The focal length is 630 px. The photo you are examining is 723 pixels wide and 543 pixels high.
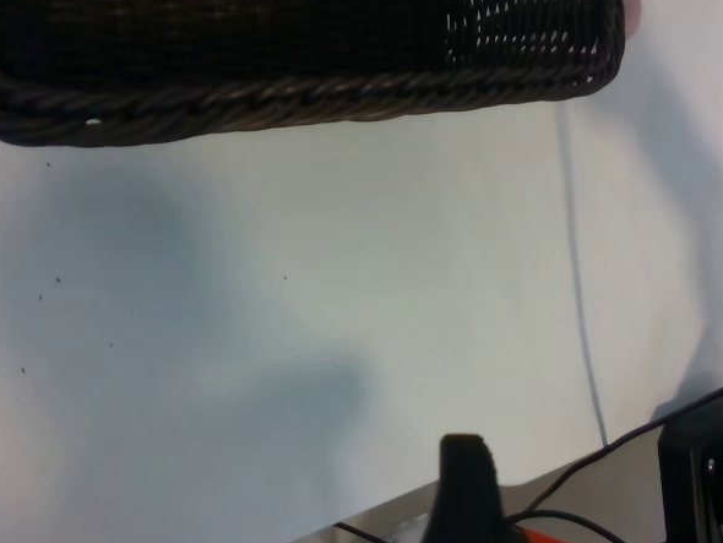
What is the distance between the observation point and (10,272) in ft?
0.676

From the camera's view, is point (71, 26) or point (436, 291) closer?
point (71, 26)

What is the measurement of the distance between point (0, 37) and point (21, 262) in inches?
3.00

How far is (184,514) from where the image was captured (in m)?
0.241

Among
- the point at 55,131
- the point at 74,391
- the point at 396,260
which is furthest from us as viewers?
the point at 396,260

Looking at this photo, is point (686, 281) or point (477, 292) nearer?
point (477, 292)

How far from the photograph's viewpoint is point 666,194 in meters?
0.377

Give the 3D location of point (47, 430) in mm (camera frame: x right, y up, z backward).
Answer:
(-105, -53, -215)

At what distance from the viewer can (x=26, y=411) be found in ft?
0.692

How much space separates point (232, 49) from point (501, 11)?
125mm

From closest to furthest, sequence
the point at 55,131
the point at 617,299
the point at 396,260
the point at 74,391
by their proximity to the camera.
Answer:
the point at 55,131
the point at 74,391
the point at 396,260
the point at 617,299

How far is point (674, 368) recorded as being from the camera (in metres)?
0.389

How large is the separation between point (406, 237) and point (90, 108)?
0.476 ft

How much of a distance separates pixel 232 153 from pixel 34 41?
0.248ft

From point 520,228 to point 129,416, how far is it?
0.656 feet

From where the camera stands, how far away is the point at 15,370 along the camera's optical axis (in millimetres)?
209

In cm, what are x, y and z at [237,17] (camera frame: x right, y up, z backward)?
(-5.0, 10.2, -25.6)

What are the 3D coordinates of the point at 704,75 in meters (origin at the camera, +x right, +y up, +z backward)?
(0.211, 0.121, -0.389)

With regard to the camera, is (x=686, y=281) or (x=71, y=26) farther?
(x=686, y=281)

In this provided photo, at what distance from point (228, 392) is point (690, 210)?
0.303 meters

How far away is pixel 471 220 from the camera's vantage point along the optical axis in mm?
302

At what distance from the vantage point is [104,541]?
226 millimetres

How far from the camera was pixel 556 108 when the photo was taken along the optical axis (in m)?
0.326
